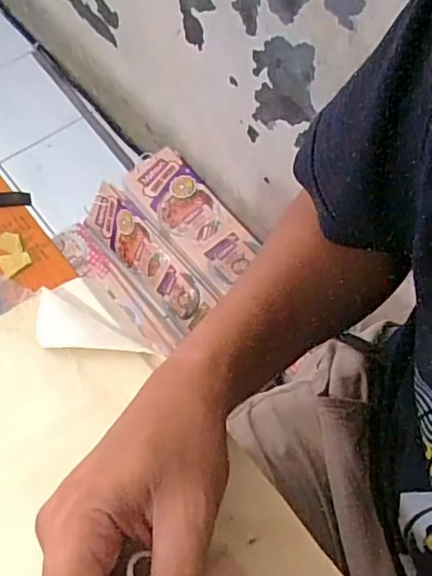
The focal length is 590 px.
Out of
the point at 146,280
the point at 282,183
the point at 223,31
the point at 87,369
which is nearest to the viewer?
the point at 87,369

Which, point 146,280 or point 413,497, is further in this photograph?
point 146,280

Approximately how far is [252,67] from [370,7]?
26.8 centimetres

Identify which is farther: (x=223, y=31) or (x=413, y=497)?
(x=223, y=31)

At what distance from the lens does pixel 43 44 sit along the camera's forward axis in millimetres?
1723

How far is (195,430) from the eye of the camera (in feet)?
0.89

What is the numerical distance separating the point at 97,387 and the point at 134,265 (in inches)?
39.18

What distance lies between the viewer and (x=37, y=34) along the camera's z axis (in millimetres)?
1713

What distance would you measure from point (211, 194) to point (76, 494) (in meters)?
1.07

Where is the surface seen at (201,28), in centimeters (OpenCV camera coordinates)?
(-2.3, -41.1, 93.7)

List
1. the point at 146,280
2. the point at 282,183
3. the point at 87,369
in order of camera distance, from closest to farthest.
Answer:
the point at 87,369 < the point at 282,183 < the point at 146,280

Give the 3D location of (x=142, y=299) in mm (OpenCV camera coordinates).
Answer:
(-160, 26, 1287)

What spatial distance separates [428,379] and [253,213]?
33.04 inches

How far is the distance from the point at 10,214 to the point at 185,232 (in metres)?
0.84

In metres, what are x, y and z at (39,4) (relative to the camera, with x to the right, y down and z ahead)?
(-0.475, -0.760, 1.579)

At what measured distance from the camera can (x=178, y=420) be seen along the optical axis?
275 millimetres

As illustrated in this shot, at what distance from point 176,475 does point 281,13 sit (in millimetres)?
659

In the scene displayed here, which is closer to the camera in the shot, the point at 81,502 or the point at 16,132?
the point at 81,502

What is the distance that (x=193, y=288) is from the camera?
1.22 meters

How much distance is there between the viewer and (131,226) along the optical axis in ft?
4.32

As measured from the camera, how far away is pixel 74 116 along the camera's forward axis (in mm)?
1576

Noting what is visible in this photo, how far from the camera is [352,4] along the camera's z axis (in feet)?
2.12

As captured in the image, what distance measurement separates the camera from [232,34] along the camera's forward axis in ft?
2.87
